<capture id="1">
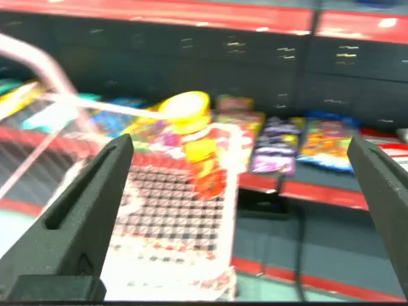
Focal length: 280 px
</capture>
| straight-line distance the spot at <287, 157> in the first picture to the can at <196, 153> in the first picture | 0.360 m |
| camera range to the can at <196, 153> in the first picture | 0.496 m |
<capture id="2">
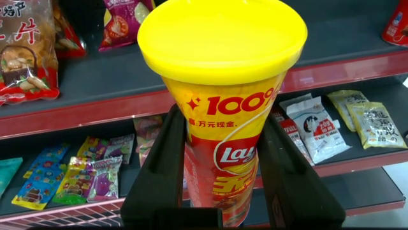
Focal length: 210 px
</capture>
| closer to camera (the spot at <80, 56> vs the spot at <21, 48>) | the spot at <21, 48> |
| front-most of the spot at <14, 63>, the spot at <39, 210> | the spot at <14, 63> |
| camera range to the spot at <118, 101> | 0.350 m |
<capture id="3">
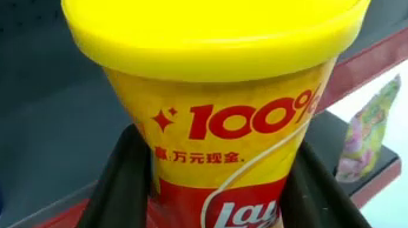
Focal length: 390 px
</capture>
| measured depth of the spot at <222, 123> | 0.076 m |
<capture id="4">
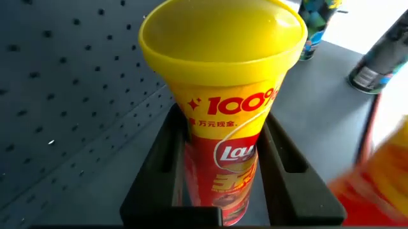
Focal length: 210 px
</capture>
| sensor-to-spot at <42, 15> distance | 0.168 m |
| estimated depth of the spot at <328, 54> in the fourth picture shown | 0.476 m |
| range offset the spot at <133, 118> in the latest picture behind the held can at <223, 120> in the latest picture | 0.225 m |
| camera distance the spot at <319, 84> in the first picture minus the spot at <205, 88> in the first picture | -0.124 m |
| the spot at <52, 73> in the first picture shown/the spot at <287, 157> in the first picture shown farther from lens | the spot at <287, 157> in the first picture shown |
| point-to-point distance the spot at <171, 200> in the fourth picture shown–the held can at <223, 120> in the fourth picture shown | 0.033 m |
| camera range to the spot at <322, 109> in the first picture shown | 0.876 m |
